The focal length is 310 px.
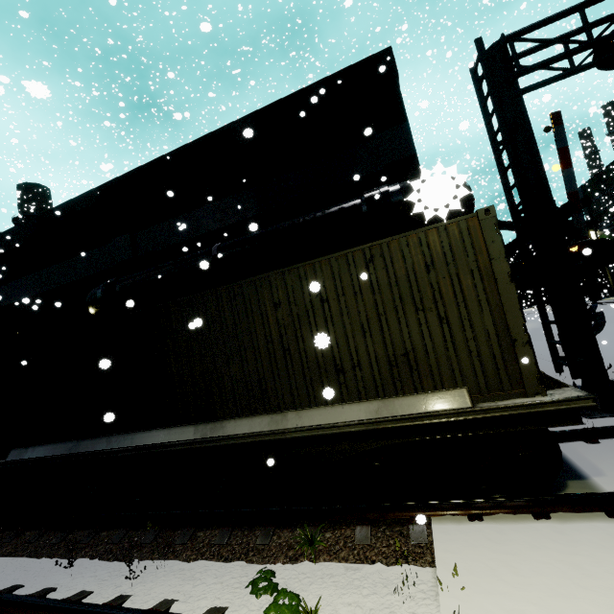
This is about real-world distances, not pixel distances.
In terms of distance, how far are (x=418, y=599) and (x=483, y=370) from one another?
2.75 m

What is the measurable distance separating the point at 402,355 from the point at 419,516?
2.44 metres

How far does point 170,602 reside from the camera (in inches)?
151

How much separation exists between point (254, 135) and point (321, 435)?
10.1 m

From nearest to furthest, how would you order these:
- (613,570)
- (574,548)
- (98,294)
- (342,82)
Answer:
(613,570) → (574,548) → (342,82) → (98,294)

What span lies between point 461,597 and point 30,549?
791 cm

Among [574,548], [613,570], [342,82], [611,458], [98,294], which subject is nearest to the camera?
[613,570]

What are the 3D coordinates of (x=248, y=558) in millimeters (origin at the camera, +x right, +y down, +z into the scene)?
(-849, 3685, 4492)

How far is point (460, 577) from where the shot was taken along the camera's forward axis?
3293 mm

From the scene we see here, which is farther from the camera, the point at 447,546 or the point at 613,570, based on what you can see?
the point at 447,546

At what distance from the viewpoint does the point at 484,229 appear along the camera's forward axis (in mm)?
4289

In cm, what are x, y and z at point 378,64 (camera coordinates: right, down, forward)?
(218, -740, 938)

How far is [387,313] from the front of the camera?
475 centimetres

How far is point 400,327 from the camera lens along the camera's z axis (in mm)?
4660

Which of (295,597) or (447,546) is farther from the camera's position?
(447,546)

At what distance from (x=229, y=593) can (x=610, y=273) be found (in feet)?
176

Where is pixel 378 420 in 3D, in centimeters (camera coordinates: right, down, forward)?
(105, 167, 451)

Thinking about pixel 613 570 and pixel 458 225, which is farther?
pixel 458 225

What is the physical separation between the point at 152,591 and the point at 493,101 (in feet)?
36.7

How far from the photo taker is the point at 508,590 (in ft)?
9.91

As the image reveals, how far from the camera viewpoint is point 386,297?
4.77m

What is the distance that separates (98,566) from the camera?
16.7 feet

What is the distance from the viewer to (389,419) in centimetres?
446
